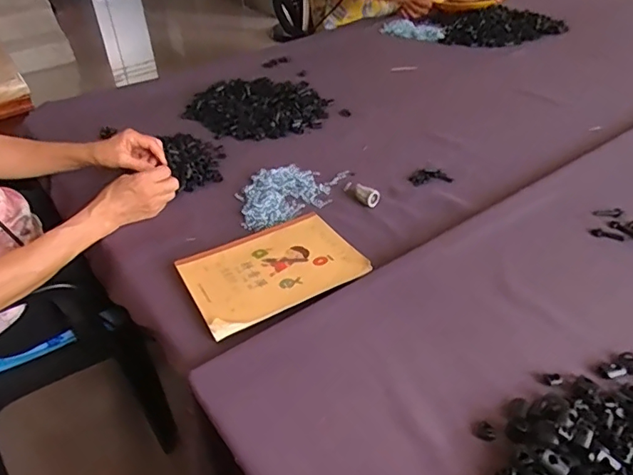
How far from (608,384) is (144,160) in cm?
71.1

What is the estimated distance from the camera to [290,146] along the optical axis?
937mm

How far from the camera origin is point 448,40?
140.7 centimetres

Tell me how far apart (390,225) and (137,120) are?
0.793 metres

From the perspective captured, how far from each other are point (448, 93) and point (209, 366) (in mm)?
830

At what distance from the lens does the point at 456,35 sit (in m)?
1.414

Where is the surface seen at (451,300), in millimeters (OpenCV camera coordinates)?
(149, 70, 570)

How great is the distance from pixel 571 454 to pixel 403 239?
1.114ft

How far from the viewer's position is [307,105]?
41.40 inches

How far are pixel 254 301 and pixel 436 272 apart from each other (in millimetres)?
217

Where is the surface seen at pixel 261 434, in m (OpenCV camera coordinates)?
(-0.049, 0.175, 0.445)

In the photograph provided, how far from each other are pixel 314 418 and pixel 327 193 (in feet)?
1.364

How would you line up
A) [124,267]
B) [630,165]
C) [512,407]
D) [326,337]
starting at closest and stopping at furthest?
[512,407], [326,337], [124,267], [630,165]

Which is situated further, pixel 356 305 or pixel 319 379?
pixel 356 305

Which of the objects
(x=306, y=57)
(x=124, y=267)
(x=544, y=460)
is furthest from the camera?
(x=306, y=57)

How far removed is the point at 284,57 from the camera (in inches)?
54.03

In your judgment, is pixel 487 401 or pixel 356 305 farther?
pixel 356 305

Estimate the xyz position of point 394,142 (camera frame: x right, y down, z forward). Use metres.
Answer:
(0.139, -0.171, 0.917)

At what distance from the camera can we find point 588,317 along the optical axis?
0.548 metres

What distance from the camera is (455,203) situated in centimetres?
77.0

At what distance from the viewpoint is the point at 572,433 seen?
41.2 centimetres

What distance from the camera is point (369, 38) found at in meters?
1.475

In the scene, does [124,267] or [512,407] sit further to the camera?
[124,267]
